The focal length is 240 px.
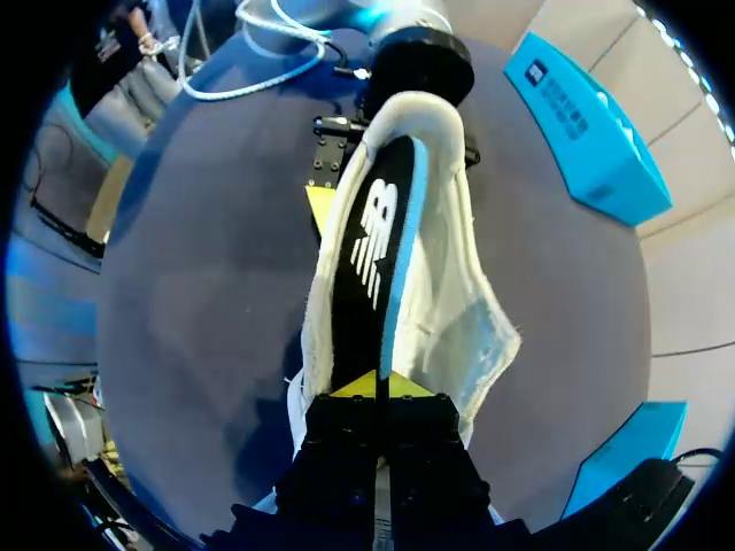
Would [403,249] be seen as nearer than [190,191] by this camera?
Yes

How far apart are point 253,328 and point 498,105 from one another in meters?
0.459

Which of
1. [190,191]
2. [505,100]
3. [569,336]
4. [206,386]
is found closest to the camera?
[206,386]

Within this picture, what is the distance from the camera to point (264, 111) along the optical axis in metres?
0.210

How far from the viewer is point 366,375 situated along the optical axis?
0.341 feet

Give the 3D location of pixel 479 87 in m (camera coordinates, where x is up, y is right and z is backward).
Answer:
(0.335, 0.165, -0.290)

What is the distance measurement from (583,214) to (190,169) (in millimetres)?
534

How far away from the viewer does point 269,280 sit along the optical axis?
0.177 m

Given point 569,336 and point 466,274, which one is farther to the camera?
point 569,336

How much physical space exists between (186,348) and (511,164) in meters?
0.406

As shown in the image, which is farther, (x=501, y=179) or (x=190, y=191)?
(x=501, y=179)

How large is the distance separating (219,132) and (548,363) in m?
0.456

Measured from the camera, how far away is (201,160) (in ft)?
0.607

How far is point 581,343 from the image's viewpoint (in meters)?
0.220

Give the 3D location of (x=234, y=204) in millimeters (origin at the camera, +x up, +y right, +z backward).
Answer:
(71, -136, -183)

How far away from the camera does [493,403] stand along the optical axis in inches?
7.38

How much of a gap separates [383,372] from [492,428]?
0.539ft

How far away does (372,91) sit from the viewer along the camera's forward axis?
13.5 centimetres

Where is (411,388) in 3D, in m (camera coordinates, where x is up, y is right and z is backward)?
(-0.046, 0.012, -0.098)

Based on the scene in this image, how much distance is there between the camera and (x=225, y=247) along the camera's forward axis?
6.88 inches

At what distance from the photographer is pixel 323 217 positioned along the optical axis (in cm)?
14.4

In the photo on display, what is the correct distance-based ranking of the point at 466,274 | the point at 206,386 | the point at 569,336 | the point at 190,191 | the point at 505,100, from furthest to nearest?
the point at 505,100
the point at 569,336
the point at 190,191
the point at 206,386
the point at 466,274

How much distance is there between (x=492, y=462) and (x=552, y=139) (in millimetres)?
465
